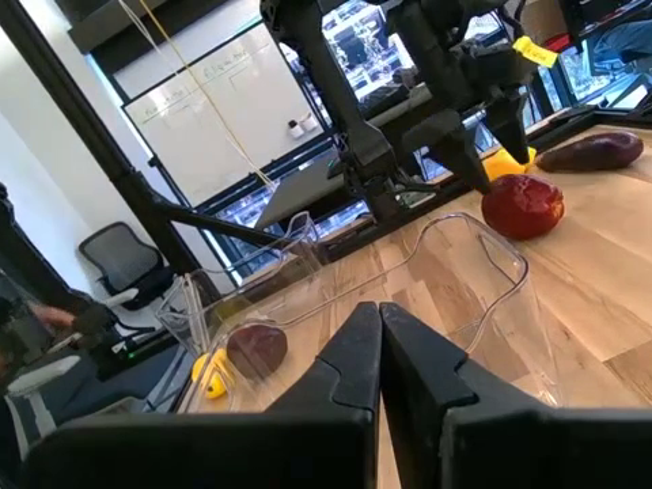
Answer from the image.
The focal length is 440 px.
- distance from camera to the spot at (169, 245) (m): 0.77
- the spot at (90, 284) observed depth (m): 3.46
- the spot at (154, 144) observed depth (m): 3.30
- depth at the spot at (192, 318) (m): 0.75
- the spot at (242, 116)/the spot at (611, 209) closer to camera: spot at (611, 209)
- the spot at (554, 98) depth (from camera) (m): 2.60
